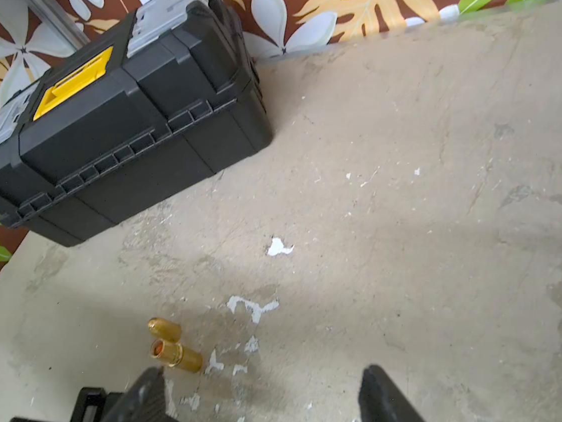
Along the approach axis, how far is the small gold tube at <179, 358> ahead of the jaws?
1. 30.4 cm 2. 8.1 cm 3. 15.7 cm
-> 3
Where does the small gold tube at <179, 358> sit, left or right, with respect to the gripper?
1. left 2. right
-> 1
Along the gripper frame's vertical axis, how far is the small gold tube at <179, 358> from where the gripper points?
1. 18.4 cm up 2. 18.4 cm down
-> 2
